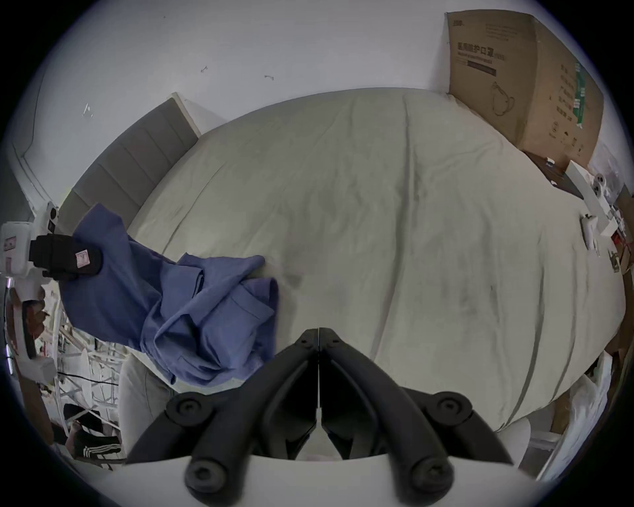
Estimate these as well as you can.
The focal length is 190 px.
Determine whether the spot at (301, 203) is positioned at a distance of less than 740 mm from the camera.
yes
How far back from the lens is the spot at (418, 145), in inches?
12.6 in
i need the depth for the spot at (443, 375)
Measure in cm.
13.4 cm
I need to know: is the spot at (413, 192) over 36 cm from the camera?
no
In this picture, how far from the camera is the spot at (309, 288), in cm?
22.0 cm
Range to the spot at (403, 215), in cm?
24.1 cm
